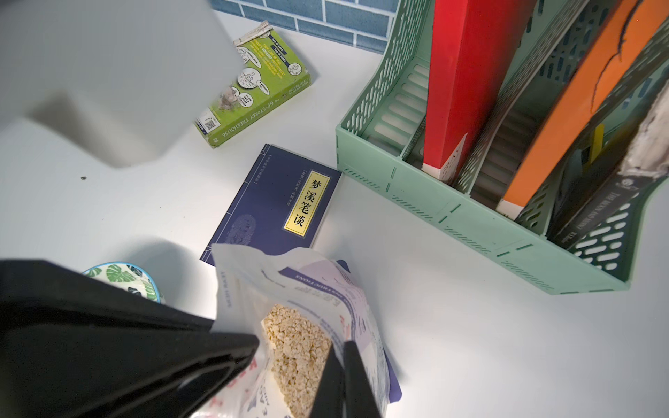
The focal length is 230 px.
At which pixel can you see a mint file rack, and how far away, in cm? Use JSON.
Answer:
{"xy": [453, 214], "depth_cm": 28.6}

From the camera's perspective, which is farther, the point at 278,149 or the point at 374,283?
the point at 278,149

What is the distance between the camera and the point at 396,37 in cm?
30.8

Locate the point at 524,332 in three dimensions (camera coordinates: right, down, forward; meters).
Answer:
(0.231, 0.133, 0.290)

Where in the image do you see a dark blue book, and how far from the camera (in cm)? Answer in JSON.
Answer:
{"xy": [279, 214], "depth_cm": 33.8}

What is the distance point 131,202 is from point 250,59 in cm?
28.2

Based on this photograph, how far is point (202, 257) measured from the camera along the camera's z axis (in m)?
0.321

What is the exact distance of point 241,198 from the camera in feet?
1.139

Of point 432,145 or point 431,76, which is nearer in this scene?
point 431,76

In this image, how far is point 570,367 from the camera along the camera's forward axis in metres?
0.277

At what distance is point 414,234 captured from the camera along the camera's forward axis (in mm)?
333

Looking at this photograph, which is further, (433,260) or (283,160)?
(283,160)

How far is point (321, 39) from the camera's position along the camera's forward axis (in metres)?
0.454

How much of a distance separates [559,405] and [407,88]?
0.449m

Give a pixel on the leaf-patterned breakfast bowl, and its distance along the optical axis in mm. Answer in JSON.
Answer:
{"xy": [123, 276], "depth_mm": 277}

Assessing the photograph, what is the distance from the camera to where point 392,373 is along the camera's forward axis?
0.276 m

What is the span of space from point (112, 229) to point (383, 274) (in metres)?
0.387

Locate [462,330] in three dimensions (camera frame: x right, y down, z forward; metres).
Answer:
(0.155, 0.131, 0.291)

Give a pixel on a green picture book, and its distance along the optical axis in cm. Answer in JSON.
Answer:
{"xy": [253, 84], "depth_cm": 38.6}

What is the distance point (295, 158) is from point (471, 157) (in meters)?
0.249

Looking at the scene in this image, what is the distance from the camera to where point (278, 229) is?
0.331 m

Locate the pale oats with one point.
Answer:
(292,347)
